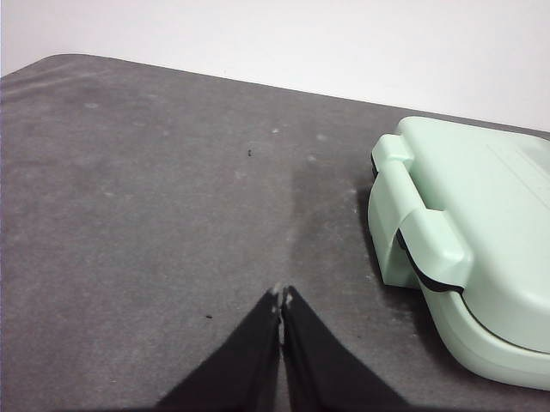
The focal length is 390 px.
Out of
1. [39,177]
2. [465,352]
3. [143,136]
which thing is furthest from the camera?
[143,136]

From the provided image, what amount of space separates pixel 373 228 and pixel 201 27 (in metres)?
0.492

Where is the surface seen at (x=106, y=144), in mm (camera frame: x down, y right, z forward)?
(-67, -189, 425)

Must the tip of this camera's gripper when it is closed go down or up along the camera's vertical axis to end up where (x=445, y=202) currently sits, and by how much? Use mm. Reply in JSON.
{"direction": "up", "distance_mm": 32}

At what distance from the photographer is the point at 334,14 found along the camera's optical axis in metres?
0.633

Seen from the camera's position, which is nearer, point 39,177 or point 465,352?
point 465,352

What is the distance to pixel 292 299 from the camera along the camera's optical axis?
108mm

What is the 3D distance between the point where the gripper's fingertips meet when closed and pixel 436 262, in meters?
0.131

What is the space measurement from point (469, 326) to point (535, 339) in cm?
3.0

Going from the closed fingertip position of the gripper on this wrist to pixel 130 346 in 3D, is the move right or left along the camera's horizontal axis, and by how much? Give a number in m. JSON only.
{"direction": "left", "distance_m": 0.089}

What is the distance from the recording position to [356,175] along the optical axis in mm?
453

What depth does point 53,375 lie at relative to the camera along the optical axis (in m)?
0.208

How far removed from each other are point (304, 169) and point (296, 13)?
1.075ft

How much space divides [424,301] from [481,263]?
0.315 ft

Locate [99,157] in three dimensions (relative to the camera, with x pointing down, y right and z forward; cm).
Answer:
(-5.0, -18.6, 40.0)

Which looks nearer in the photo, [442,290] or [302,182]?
[442,290]

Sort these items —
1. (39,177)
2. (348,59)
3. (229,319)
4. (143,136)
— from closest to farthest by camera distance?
(229,319)
(39,177)
(143,136)
(348,59)

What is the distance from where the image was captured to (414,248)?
238 millimetres

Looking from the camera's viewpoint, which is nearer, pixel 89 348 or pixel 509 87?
pixel 89 348

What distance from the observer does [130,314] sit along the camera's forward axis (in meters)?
0.247

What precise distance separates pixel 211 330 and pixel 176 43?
56.1cm

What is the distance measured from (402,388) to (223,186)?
0.241 metres

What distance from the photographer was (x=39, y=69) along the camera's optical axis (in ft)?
1.929

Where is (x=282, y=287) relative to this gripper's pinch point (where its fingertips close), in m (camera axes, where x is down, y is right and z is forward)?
(0.031, 0.000, 0.164)

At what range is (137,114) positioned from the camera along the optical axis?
1.652 ft

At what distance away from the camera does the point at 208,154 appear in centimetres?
44.2

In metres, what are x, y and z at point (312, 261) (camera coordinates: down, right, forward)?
(0.045, 0.025, 0.316)
